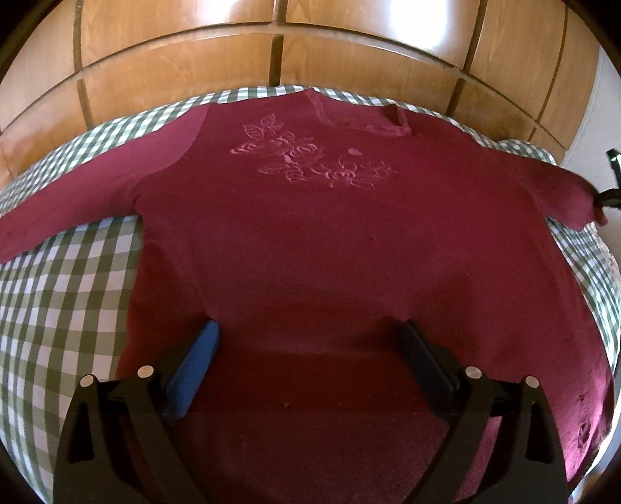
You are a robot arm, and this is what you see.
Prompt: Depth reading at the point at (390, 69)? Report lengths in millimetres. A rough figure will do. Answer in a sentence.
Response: It's roughly 331 mm from the lens.

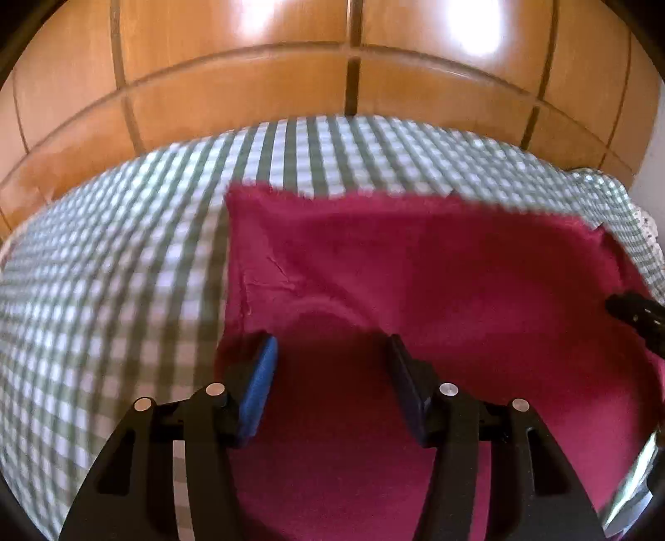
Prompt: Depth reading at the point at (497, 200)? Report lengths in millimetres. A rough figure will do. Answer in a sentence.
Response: It's roughly 241 mm from the lens.

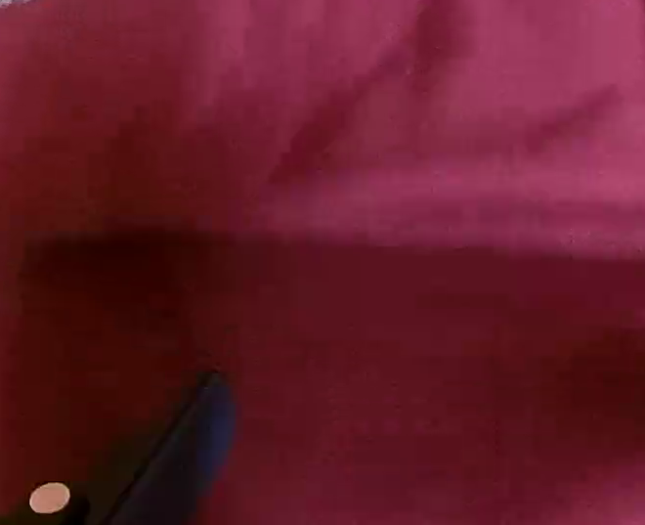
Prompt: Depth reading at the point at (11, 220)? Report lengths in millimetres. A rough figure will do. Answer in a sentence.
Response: It's roughly 183 mm from the lens.

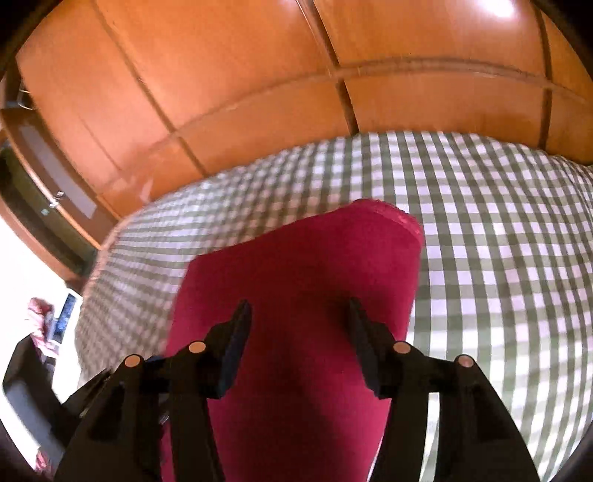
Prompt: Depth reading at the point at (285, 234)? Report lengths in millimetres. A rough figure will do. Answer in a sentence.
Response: It's roughly 175 mm from the lens.

